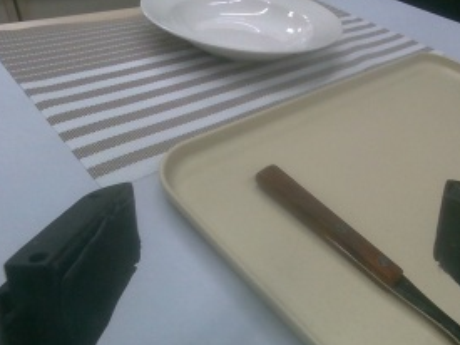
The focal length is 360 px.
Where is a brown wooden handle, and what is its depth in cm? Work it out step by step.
Position in the image: (278, 185)
Edges: (262, 171), (396, 281)
Size in the image = sqrt((396 - 262)^2 + (281 - 171)^2) = 173 px
Real size ≈ 9.8 cm
Depth = focal length * real size / size in the image = 360 * 9.8 / 173 = 20.4 cm
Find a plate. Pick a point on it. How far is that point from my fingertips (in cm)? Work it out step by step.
Where the fingertips would meet: at (282, 201), depth ≈ 11.4 cm
Plate: at (250, 22), depth ≈ 44.0 cm
Ahead = object depth - fingertip depth = 44.0 - 11.4 = 32.6 cm
Right of the fingertips ≈ -1.1 cm
Down from the fingertips ≈ -19.6 cm
Straight-line distance = sqrt(ahead^2 + right^2 + down^2) = sqrt(32.6^2 + (-1.1)^2 + (-19.6)^2) = 38.1 cm
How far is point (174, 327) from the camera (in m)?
0.163
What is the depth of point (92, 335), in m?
0.068
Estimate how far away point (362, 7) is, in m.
0.574
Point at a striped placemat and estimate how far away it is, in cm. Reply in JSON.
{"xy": [129, 91], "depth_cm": 30.4}
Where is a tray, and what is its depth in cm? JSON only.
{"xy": [422, 123], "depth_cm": 32.0}
